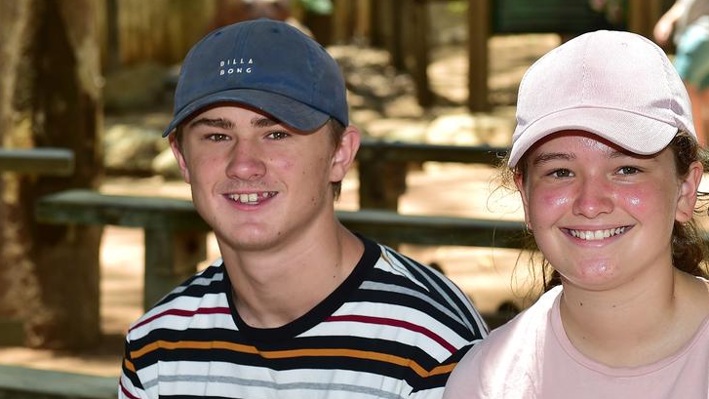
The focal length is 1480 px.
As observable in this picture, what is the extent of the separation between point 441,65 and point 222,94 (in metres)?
17.7

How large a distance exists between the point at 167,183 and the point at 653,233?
9.90m

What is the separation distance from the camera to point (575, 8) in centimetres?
1084

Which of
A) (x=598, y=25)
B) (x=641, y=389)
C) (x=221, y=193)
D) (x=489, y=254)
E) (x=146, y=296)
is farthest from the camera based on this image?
(x=598, y=25)

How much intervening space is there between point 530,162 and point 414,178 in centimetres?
909

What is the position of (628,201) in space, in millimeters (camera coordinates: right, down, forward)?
(374, 2, 2005)

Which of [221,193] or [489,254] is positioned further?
[489,254]

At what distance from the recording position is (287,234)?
231 centimetres

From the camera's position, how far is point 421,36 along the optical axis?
14.8 meters

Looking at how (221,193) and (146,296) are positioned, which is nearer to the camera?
(221,193)

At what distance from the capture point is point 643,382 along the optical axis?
195cm

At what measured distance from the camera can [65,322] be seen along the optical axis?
651cm

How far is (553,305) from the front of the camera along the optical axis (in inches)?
84.0

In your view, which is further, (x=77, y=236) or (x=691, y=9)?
(x=691, y=9)

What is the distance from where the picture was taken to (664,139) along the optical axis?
6.43 ft

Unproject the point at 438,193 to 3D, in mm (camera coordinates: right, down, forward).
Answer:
(586, -41, 10332)

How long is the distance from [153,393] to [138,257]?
20.4ft

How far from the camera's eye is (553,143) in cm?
204

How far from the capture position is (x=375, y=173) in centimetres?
600

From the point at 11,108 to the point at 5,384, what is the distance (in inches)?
112

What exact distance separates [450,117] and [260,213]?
1000 centimetres

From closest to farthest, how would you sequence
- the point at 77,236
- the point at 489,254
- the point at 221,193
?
1. the point at 221,193
2. the point at 77,236
3. the point at 489,254

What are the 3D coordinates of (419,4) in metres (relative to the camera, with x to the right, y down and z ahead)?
(0.65, -1.93, 14.71)
